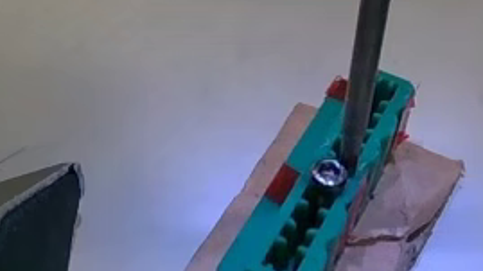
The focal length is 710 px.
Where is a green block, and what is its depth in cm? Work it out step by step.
Pixel: (279, 261)
Endpoints: (267, 193), (347, 234)
Span in the image = √((347 - 267)² + (234 - 193)²) = 90 px
True span ≈ 1.2 cm
Depth = focal length × true span / span in the image = 710 × 1.2 / 90 = 9.5 cm
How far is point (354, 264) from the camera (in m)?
0.097
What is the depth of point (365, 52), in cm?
9.6
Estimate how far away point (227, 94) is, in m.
0.124
